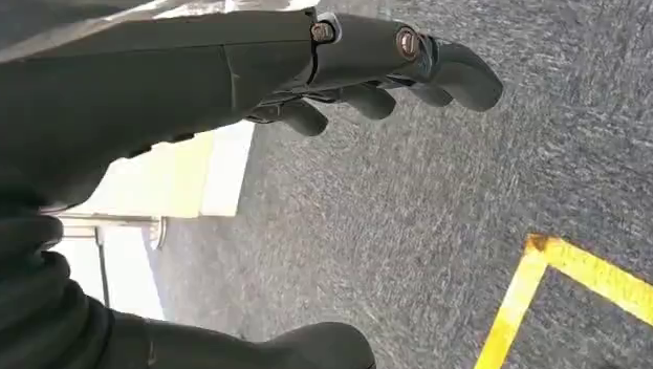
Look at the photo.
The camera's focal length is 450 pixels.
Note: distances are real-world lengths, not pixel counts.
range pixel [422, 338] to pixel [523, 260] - 27.5 cm
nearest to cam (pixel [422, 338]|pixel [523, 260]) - Pixel [523, 260]
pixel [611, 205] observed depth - 55.0 cm
